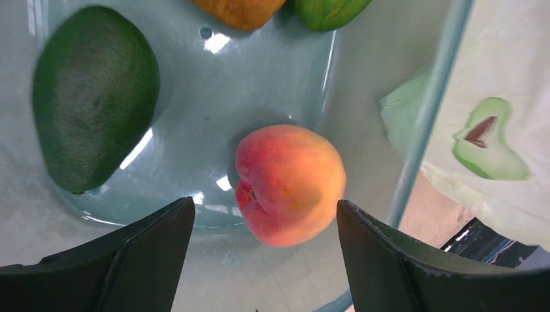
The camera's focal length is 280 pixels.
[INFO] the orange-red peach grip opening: 7.5 cm
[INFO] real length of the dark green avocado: 8.0 cm
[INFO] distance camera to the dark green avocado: 12.9 cm
